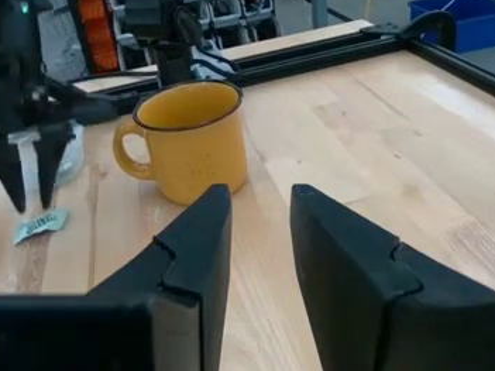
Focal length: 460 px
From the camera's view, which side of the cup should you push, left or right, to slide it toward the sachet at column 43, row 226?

Right

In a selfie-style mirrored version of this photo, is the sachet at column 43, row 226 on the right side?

Yes

